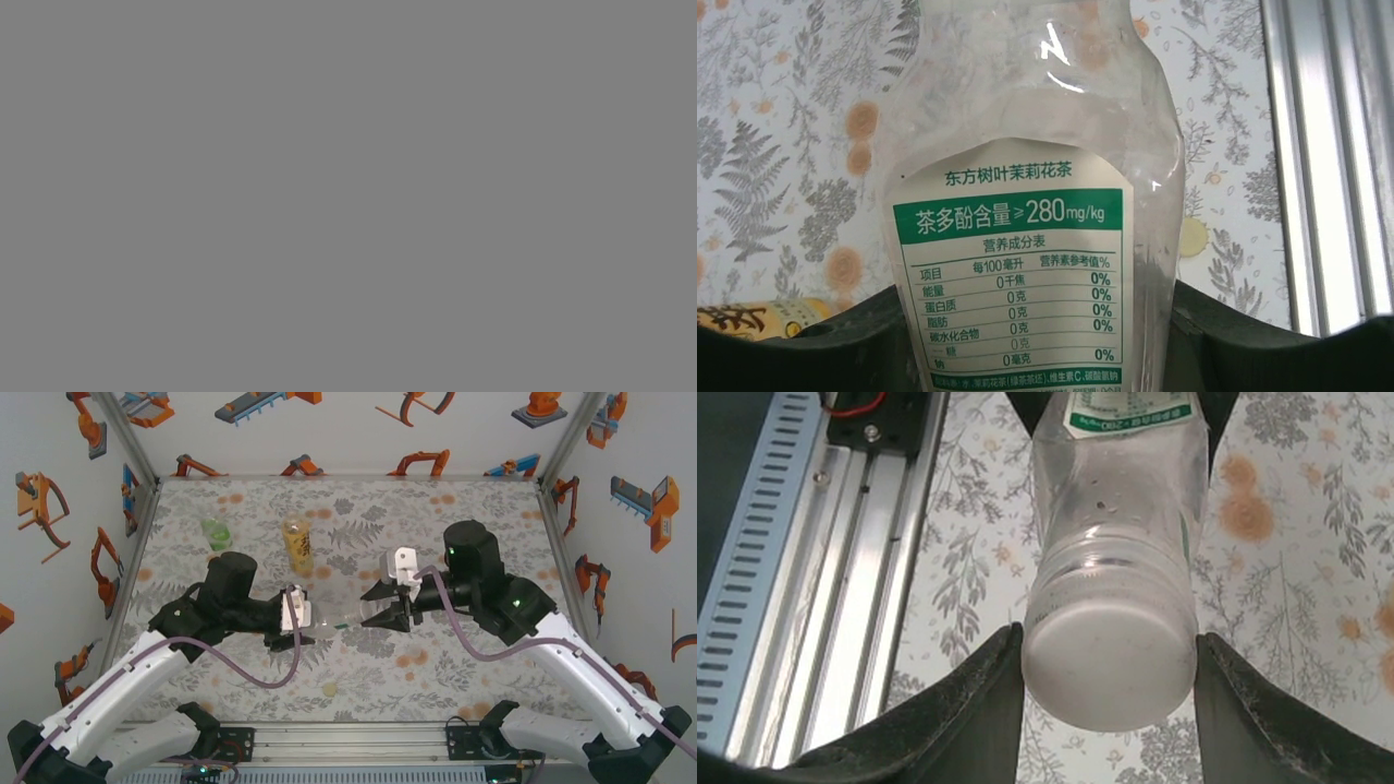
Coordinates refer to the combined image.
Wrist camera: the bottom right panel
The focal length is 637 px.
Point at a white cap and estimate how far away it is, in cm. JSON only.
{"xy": [1109, 650], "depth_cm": 13.5}
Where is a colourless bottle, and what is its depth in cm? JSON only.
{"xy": [1117, 502], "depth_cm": 16.6}
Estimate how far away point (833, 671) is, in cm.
42.7
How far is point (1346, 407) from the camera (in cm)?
58.6
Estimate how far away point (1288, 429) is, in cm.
56.6
